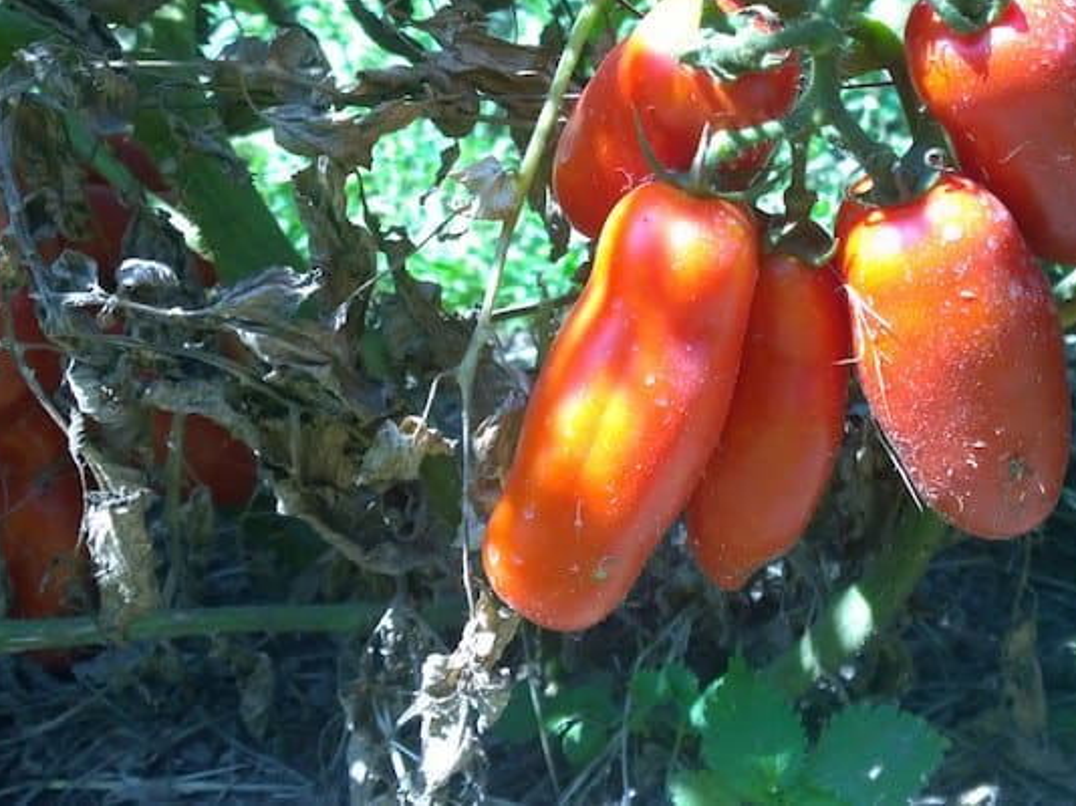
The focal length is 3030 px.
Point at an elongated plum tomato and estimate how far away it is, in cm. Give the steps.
Pixel: (623, 408)
Edges: (536, 623), (706, 202)
Span in the image = sqrt((706 - 536)^2 + (623 - 202)^2) = 454 px
True span ≈ 9.2 cm
Depth = focal length * true span / span in the image = 3030 * 9.2 / 454 = 61.4 cm
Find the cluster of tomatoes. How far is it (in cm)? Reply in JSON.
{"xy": [798, 301], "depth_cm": 62.5}
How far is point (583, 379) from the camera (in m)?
0.618
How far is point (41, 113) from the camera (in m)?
0.715
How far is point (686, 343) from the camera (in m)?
0.610
